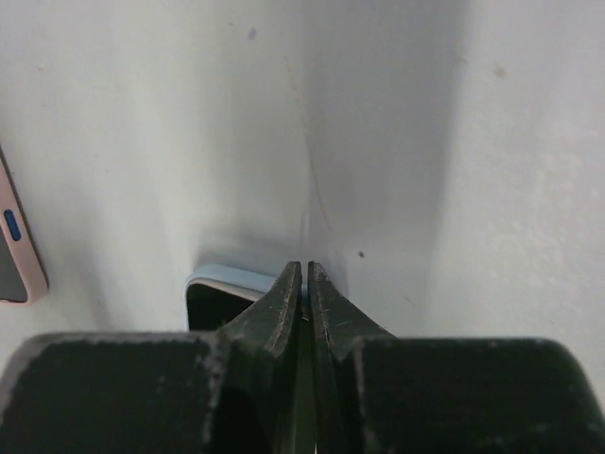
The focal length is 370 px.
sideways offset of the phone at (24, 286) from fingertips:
left by 0.170 metres
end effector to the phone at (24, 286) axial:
0.032 metres
